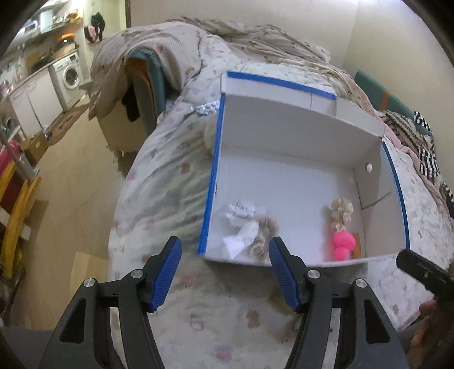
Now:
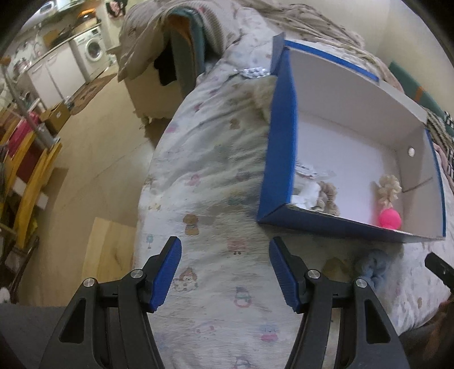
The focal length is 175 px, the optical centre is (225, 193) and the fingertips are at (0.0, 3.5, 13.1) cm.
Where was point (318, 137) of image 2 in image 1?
[263, 173]
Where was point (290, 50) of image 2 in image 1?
[226, 95]
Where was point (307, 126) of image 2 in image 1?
[253, 163]
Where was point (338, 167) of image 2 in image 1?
[284, 200]
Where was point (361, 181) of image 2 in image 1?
[312, 208]
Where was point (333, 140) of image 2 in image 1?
[279, 173]
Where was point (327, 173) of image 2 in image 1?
[265, 211]
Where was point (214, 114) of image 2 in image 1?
[167, 160]
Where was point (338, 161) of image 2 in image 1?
[284, 193]
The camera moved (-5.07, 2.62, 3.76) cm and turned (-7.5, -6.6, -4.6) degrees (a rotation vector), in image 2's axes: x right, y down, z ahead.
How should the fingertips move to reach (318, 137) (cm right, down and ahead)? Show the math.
Same point in image 1: (263, 173)
Lens distortion: too large to triangulate
Depth by eye ≈ 26.3 cm
Right of the camera ≈ 16.2 cm
Down from the camera ≈ -9.6 cm
Offset = (right, down, depth) − fingertips = (16.2, -9.6, 26.3) − (0.0, 3.5, 13.1) = (16.2, -13.1, 13.2) cm
Would closing now pinch that exact spot? no
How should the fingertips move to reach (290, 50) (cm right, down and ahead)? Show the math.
Same point in image 1: (226, 95)
Lens distortion: too large to triangulate
Depth by eye ≈ 16.9 cm
Right of the camera ≈ 9.1 cm
Down from the camera ≈ -19.8 cm
Offset = (right, down, depth) − fingertips = (9.1, -19.8, 16.9) − (0.0, 3.5, 13.1) = (9.1, -23.3, 3.8) cm
Would closing now pinch that exact spot? no
